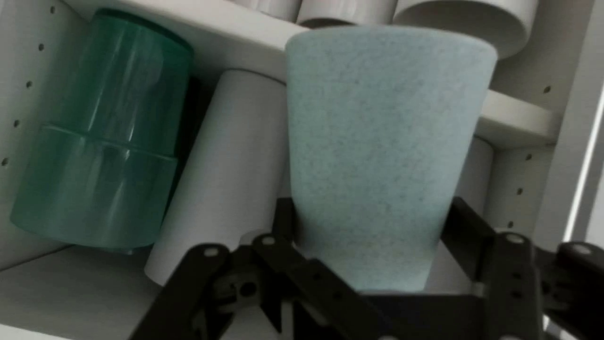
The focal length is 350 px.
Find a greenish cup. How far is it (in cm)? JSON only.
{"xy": [387, 150], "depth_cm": 11.9}
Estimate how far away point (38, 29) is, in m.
0.220
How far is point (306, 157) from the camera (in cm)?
13.3
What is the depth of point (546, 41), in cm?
27.6
